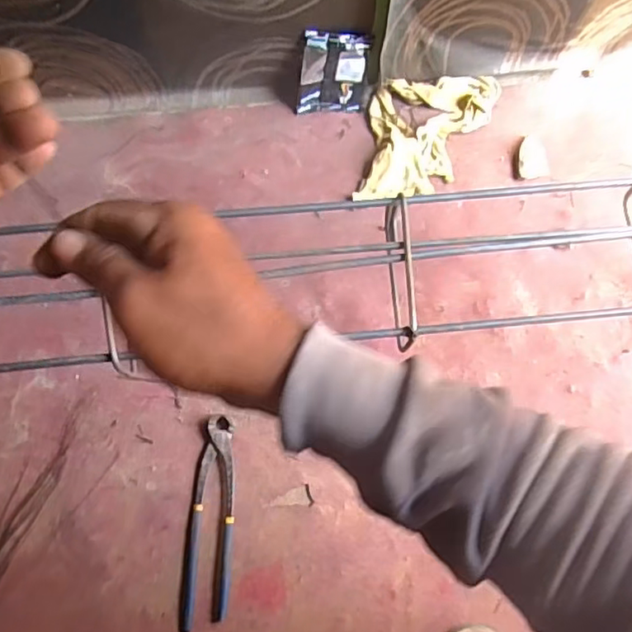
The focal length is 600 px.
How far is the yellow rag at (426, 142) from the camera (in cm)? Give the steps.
Opposite edges: (352, 198), (498, 82)
Real span: about 24.9 cm
Span in the image = sqrt((498 - 352)^2 + (198 - 82)^2) = 186 px
Depth = focal length * real span / span in the image = 600 * 24.9 / 186 = 80.3 cm
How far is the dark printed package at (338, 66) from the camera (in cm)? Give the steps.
Opposite edges: (333, 31), (333, 110)
Real span: about 10.2 cm
Span in the image = 110 - 31 = 79 px
Depth = focal length * real span / span in the image = 600 * 10.2 / 79 = 77.5 cm
